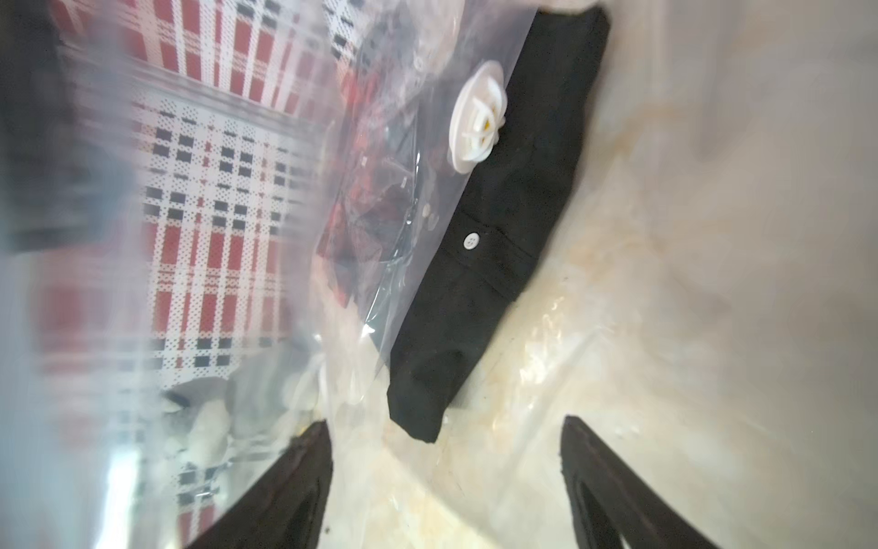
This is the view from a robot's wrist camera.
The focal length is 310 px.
Is the gripper going to be short of the folded shirt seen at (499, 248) even after moving 200 mm in the direction it points?
Options: No | Yes
No

What advance is still needed to bring the fingertips level with the round white valve?
Options: 116 mm | 239 mm | 1014 mm | 493 mm
116 mm

wrist cam: the round white valve above or below the jaws' center line, how far
Options: up 82 mm | down 82 mm
up 82 mm

